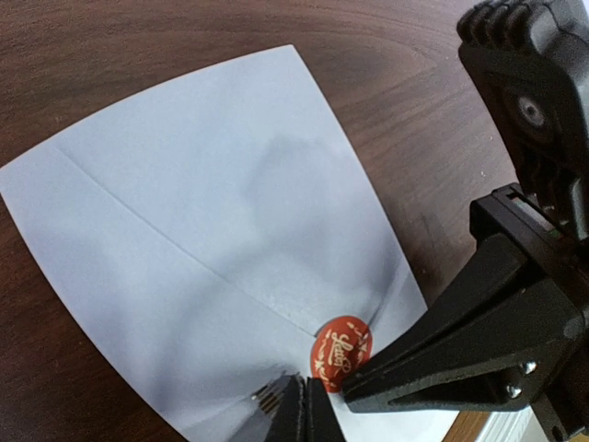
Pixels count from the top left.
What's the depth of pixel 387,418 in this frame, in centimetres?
Pixel 387,418 sits about 12.0 centimetres away.
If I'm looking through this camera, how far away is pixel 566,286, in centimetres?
It's about 6.8 centimetres away.
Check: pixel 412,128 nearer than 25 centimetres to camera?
yep
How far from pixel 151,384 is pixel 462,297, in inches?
approx 3.8 inches
